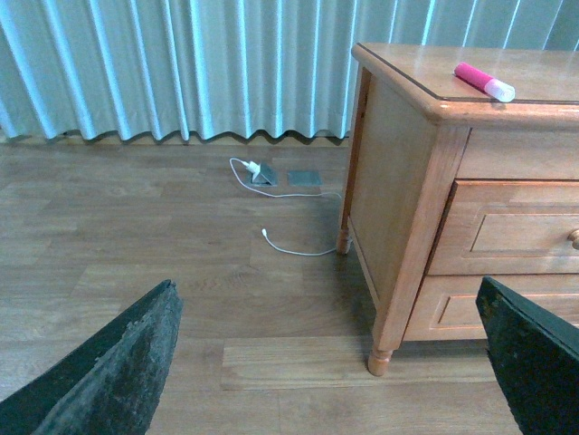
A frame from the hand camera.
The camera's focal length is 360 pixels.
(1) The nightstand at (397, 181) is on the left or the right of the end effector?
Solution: Right.
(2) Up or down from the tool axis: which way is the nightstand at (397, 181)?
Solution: Down.
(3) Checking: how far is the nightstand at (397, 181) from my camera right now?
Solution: About 508 millimetres.
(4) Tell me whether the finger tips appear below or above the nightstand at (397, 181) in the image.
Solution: Below.
